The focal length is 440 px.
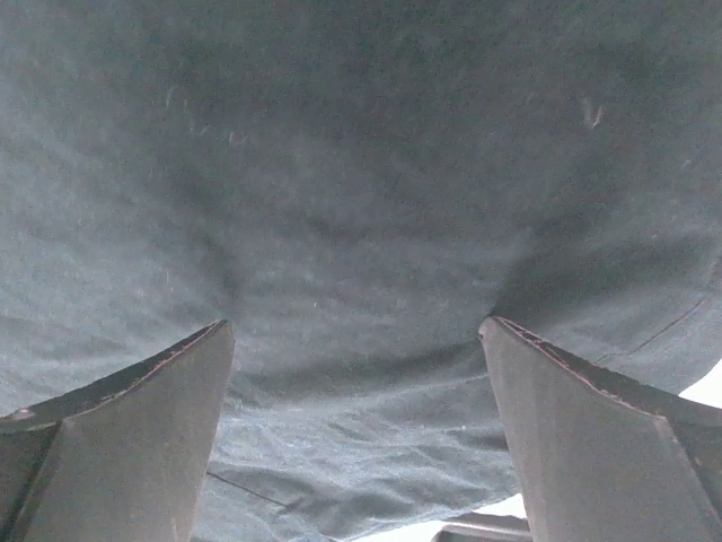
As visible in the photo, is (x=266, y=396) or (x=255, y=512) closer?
(x=266, y=396)

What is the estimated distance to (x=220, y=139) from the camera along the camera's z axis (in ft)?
0.370

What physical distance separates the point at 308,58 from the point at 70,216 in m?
0.093

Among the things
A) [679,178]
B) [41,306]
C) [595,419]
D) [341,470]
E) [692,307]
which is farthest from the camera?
[341,470]

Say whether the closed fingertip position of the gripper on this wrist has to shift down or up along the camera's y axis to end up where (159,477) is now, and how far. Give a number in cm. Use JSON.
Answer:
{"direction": "down", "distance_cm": 2.6}

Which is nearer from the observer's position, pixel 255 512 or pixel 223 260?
pixel 223 260

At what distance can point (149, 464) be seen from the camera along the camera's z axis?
0.091m

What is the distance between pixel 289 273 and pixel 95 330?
3.56 inches

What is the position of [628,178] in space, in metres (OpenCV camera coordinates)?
(0.064, -0.024, 0.105)

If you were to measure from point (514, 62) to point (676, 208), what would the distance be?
0.055 meters

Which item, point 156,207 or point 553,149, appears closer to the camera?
point 553,149

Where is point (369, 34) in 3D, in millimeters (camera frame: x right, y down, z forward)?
(1, -51, 91)

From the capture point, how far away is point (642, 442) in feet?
0.219

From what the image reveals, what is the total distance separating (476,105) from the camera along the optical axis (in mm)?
100

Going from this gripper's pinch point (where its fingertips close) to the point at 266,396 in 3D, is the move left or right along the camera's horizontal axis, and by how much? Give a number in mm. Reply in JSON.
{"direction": "left", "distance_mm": 38}

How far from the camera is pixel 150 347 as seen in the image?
0.172 metres

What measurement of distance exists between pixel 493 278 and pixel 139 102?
0.348 feet

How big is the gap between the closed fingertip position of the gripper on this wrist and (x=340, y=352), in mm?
14

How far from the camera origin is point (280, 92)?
0.102 m

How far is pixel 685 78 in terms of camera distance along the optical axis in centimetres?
8.9

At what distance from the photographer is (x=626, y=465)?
0.071 m

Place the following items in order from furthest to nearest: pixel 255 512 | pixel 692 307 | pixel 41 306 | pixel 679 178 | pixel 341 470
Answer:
pixel 255 512 → pixel 341 470 → pixel 41 306 → pixel 692 307 → pixel 679 178

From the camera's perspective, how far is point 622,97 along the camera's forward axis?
0.307ft

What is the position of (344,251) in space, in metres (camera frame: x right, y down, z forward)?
(-0.005, -0.008, 0.130)

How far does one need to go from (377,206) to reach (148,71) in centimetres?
6.4

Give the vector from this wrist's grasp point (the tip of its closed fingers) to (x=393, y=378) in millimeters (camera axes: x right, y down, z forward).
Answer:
(13, 19, 11)

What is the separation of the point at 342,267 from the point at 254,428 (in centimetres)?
11.4
